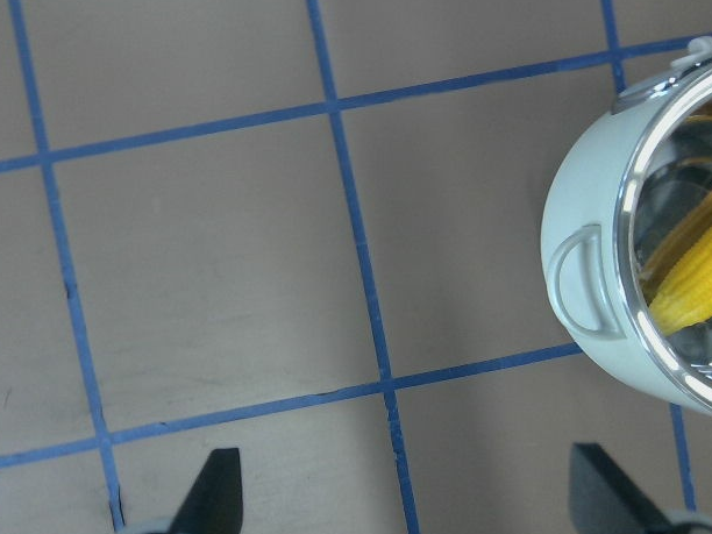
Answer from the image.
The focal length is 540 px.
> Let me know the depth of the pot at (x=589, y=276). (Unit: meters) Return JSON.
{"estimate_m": 0.342}
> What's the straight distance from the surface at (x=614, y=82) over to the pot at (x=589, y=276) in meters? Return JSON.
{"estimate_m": 0.206}
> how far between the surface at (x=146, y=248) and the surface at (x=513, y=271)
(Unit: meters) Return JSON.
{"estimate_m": 0.305}
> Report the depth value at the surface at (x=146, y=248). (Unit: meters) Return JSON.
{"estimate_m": 0.442}
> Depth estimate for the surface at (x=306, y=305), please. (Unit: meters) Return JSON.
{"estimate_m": 0.447}
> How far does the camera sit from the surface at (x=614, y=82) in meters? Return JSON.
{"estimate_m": 0.449}
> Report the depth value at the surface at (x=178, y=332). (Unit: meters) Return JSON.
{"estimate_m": 0.445}
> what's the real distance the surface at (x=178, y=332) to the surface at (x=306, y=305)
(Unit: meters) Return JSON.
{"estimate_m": 0.107}
